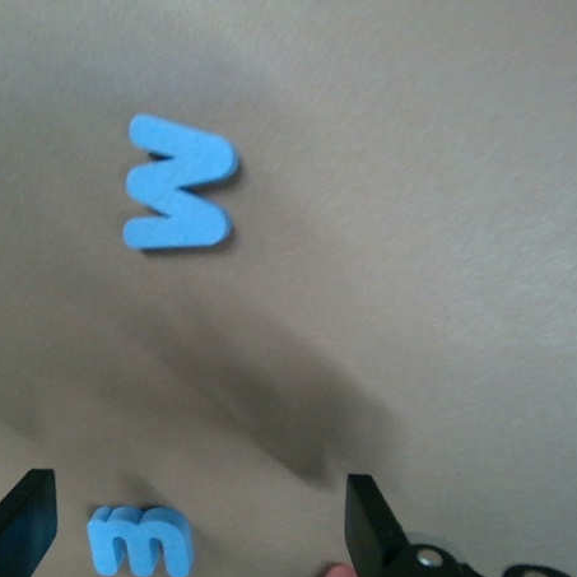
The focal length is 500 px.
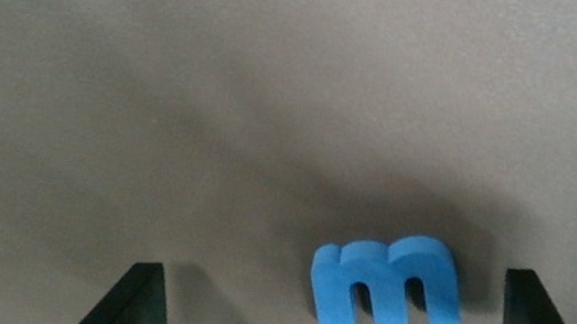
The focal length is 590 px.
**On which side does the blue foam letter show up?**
right

